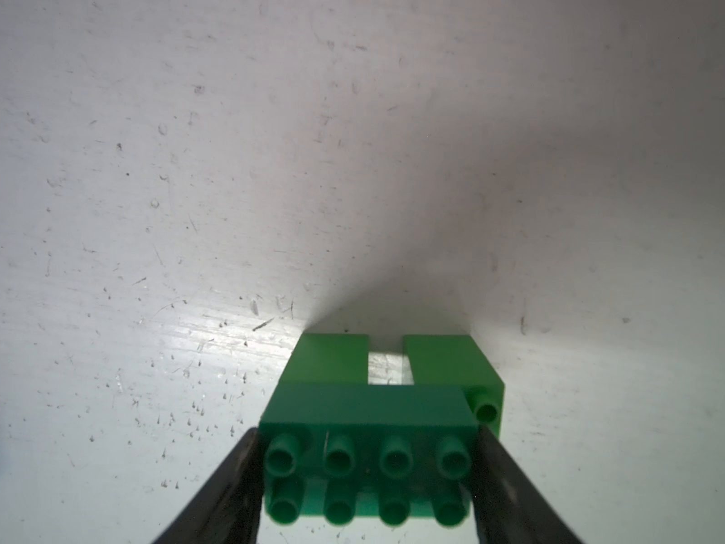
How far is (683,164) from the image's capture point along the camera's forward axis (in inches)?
4.86

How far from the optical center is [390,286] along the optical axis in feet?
0.452

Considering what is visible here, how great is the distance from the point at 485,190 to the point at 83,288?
18.2 centimetres

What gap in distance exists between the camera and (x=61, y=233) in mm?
134

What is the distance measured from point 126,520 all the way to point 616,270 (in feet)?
0.901

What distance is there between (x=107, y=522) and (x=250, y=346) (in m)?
0.130

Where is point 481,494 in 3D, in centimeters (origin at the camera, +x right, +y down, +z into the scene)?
(3.3, 5.7, 8.4)

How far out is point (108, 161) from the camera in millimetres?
127

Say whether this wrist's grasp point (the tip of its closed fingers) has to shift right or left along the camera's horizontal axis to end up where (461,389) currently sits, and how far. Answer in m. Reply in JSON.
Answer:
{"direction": "right", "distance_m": 0.031}

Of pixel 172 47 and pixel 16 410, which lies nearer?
pixel 172 47

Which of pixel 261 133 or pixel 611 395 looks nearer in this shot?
pixel 261 133

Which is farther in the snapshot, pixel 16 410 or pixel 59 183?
pixel 16 410

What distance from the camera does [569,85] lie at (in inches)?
4.65

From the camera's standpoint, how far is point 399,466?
0.287ft

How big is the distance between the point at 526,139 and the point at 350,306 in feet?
0.323

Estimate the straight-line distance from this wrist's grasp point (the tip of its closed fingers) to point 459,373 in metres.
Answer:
0.041

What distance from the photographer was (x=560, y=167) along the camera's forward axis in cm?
12.5

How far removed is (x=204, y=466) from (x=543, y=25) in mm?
241

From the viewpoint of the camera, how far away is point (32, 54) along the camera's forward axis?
0.119 m

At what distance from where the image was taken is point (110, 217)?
132mm

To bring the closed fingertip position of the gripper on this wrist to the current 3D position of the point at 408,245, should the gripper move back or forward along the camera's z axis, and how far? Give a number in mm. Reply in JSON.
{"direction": "forward", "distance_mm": 38}

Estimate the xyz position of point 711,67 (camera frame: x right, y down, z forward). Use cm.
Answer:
(13.6, -7.4, 11.5)

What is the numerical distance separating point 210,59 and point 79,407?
165 millimetres

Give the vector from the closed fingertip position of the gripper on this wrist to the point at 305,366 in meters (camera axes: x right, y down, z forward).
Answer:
(-0.025, -0.016, 0.024)

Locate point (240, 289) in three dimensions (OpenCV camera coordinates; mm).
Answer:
(-55, 7, 139)
